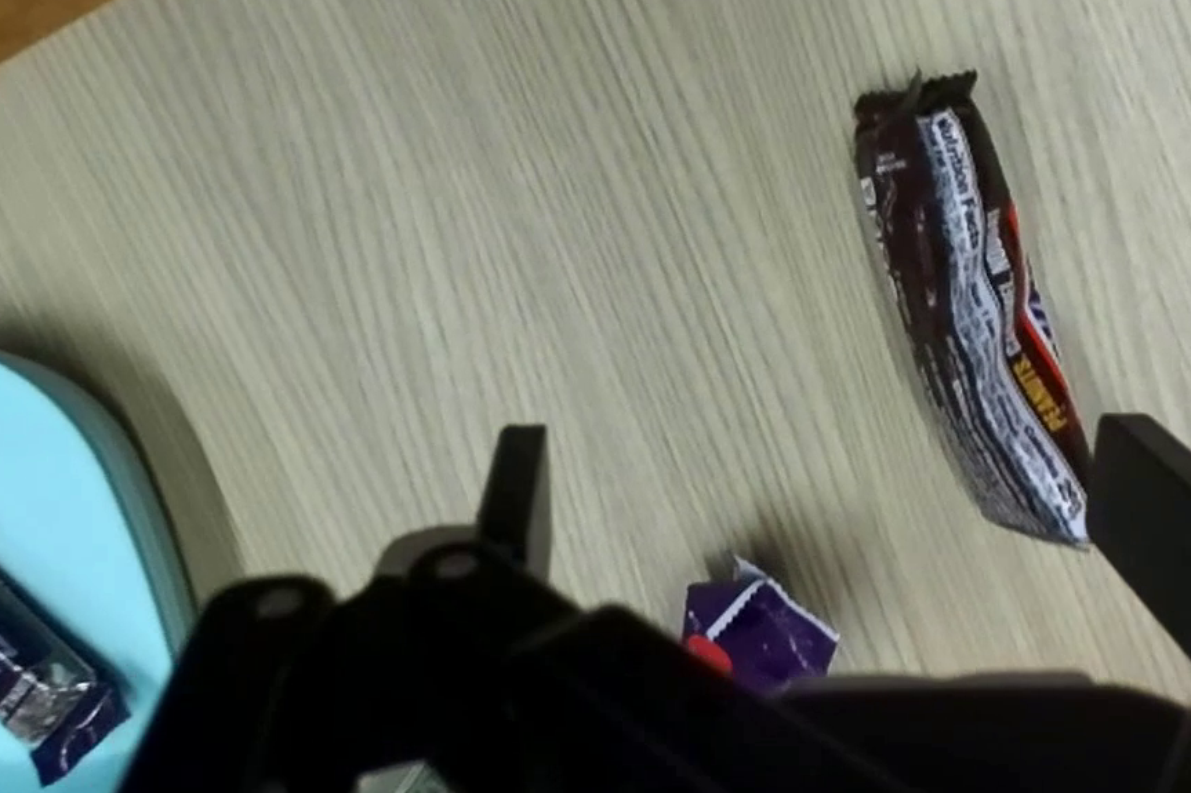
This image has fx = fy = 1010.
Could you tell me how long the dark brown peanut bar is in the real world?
The physical length of the dark brown peanut bar comes to roughly 118 mm.
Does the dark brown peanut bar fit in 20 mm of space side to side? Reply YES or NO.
NO
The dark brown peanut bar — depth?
Relative to the camera, the dark brown peanut bar sits at a depth of 248 mm.
